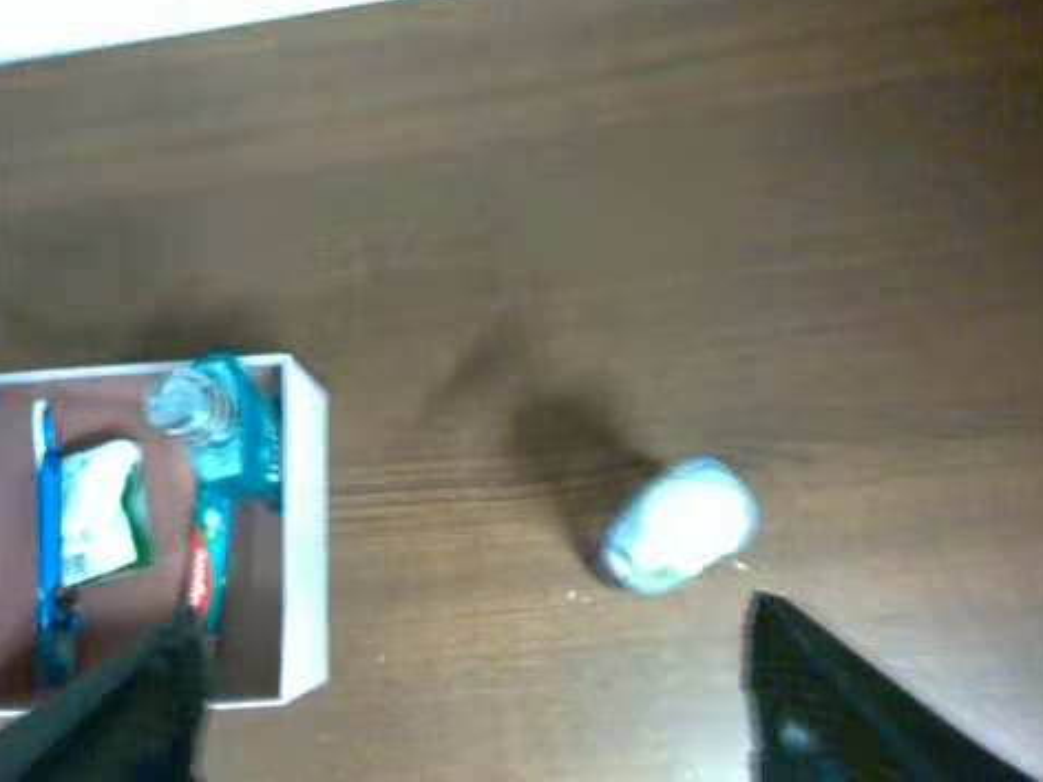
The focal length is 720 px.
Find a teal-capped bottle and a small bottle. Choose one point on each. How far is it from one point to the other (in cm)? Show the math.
Teal-capped bottle: pixel (206, 405), depth ~ 32.3 cm
Small bottle: pixel (683, 524), depth ~ 30.6 cm
Offset in the image plane ~ 21.6 cm
Depth offset = 32.3 - 30.6 = 1.7 cm
Total distance = sqrt(offset in the image plane**2 + depth offset**2) = sqrt(21.6**2 + 1.7**2) = 21.7 cm
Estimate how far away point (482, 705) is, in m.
0.445
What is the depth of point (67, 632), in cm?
46.1
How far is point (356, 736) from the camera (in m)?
0.445
